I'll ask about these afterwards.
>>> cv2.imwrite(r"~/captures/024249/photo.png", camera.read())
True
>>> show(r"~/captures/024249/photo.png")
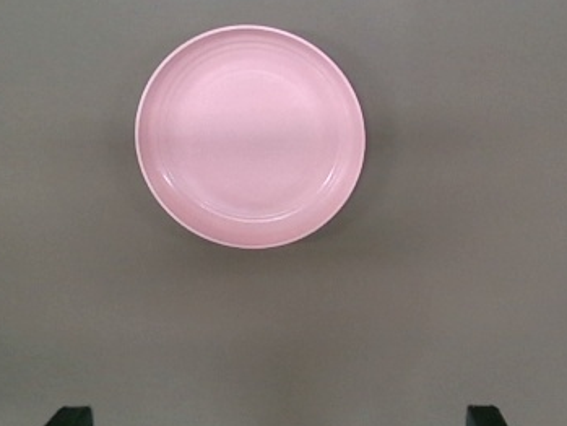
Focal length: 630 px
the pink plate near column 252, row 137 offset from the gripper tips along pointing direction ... 0.410m.
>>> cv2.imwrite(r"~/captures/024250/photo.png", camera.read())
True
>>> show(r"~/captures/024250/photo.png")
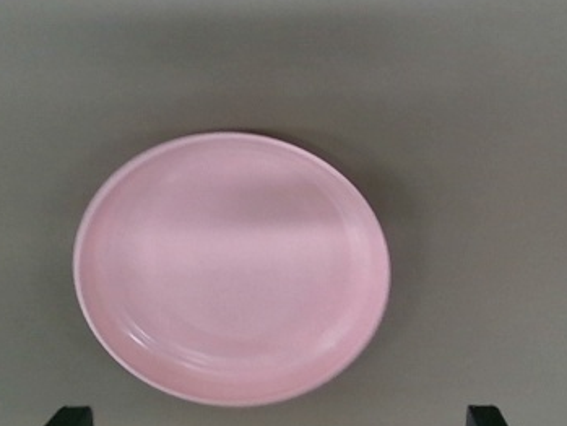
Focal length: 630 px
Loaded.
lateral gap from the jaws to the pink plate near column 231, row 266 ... 0.051m to the left.
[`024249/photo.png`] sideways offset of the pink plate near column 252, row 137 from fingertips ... 0.053m to the left.
